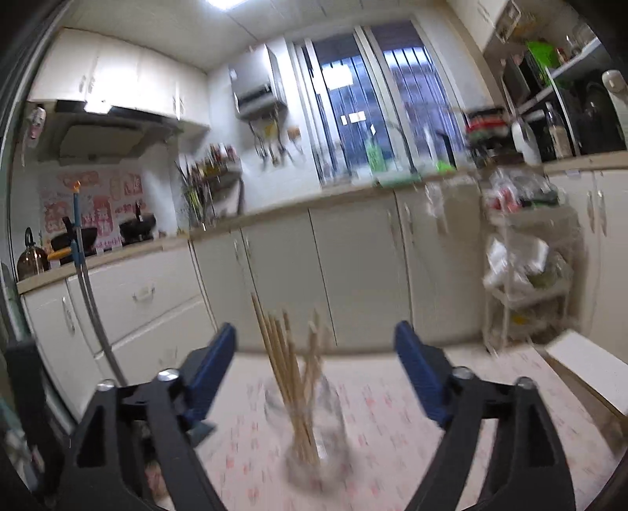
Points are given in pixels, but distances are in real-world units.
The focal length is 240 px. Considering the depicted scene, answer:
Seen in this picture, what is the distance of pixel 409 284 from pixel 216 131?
5.991 feet

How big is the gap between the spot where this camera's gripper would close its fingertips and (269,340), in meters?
0.142

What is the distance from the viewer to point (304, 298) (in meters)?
1.160

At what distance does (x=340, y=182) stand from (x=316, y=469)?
153.3 centimetres

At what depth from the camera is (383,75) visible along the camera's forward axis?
1.331 metres

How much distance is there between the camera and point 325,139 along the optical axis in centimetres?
153.9

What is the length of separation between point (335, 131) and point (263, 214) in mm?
903

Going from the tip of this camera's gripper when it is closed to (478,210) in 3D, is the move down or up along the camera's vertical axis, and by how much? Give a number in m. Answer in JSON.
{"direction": "up", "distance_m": 0.228}

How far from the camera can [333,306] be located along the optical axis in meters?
1.126

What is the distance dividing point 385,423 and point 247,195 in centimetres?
172.4

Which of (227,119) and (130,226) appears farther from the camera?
(227,119)

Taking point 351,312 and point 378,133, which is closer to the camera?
point 351,312

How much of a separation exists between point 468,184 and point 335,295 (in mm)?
742

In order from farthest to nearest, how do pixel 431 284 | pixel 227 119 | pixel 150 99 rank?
pixel 227 119, pixel 150 99, pixel 431 284

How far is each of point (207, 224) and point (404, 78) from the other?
1842 mm

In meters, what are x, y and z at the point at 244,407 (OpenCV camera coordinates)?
(-0.123, 0.246, 0.346)

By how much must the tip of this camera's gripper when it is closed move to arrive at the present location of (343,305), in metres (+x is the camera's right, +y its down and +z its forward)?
(0.124, 0.158, 0.980)

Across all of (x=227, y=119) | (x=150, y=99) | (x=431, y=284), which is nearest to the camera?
(x=431, y=284)

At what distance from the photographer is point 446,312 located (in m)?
0.948

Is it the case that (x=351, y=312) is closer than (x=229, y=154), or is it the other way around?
(x=351, y=312)

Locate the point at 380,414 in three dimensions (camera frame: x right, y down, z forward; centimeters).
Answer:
(9.2, 21.6, 29.0)

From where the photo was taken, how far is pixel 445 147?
1168 mm

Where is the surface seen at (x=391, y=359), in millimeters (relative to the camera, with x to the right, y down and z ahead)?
(361, 459, 1057)

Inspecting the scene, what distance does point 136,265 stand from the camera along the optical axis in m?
0.918

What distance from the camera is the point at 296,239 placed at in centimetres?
109.4

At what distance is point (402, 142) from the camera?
4.586ft

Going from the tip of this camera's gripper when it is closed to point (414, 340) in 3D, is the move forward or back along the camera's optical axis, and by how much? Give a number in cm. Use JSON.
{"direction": "back", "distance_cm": 2.4}
